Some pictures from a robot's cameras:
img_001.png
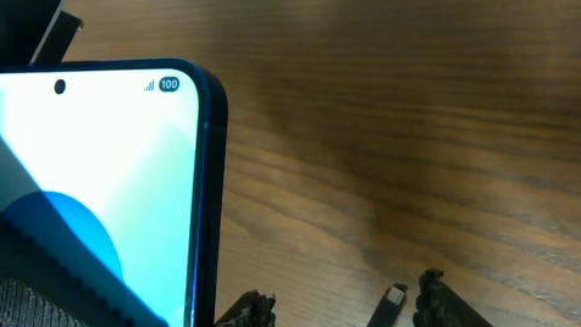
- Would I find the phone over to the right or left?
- Left.
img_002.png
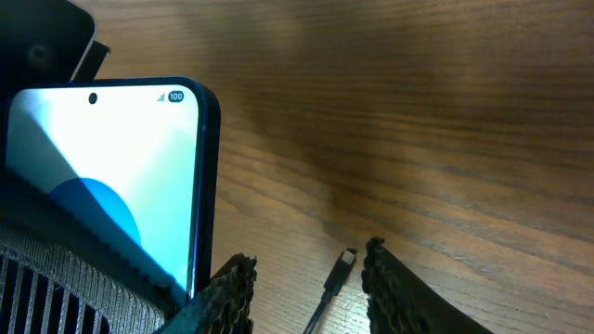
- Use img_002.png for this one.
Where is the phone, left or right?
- Left.
